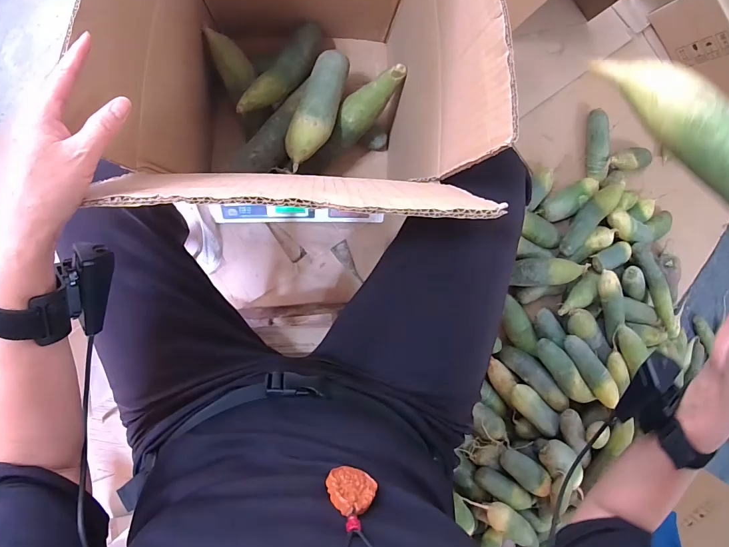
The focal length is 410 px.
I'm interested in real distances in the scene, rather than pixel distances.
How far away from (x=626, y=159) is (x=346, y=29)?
735 mm

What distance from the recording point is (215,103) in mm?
644

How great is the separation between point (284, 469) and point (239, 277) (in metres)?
0.583

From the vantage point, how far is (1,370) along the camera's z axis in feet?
0.615

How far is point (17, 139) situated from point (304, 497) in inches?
11.75

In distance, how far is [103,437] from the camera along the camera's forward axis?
0.865 metres

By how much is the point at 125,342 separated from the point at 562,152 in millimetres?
942

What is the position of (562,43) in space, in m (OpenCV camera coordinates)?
(0.531, -0.570, 0.839)

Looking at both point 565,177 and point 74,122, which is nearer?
point 74,122

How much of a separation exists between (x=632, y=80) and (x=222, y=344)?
1.461 feet

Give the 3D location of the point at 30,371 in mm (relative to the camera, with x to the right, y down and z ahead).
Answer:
(-211, 66, 193)

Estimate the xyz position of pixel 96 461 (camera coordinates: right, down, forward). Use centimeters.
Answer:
(-71.2, 53.0, 86.1)

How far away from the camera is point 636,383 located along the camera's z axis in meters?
0.262

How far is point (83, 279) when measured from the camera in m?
0.245

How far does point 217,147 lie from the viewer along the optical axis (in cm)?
66.3

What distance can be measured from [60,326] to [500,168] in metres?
0.415

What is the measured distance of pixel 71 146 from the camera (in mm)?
192

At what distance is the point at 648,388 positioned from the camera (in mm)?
245

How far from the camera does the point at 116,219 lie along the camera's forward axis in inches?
13.77
